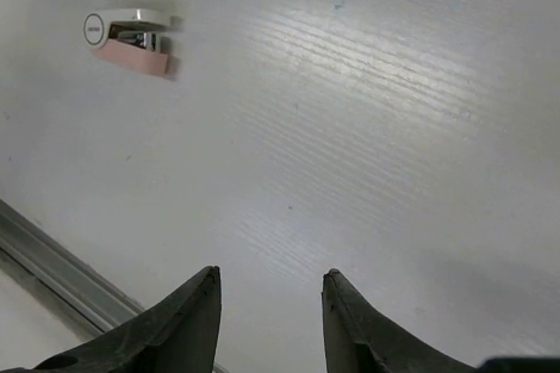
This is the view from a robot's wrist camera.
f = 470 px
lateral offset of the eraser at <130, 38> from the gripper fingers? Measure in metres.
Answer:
0.104 metres left, approximately.
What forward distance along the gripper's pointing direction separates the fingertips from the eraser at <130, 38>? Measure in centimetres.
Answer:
Approximately 21.7 centimetres.
